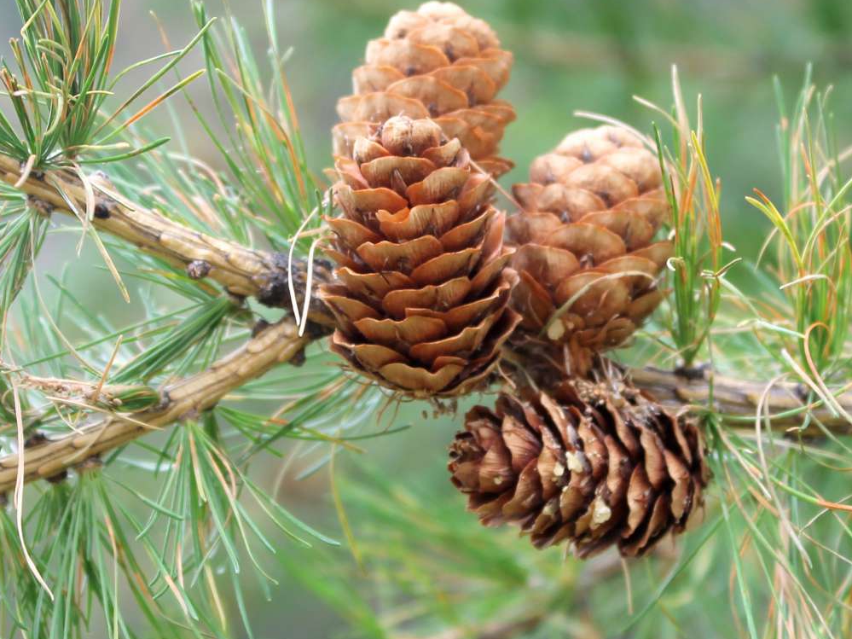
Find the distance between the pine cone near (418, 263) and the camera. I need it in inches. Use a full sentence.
The pine cone near (418, 263) has a depth from the camera of 6.9 in.
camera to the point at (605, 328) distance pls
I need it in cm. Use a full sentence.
The camera sees the point at (605, 328) at a depth of 19.1 cm.
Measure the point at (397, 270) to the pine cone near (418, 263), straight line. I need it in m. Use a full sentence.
As the crow flies, the point at (397, 270) to the pine cone near (418, 263) is 0.003 m.
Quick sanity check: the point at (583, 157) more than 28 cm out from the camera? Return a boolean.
False
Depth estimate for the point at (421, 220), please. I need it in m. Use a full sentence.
In this image, the depth of the point at (421, 220) is roughly 0.175 m.
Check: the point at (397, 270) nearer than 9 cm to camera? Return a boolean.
False
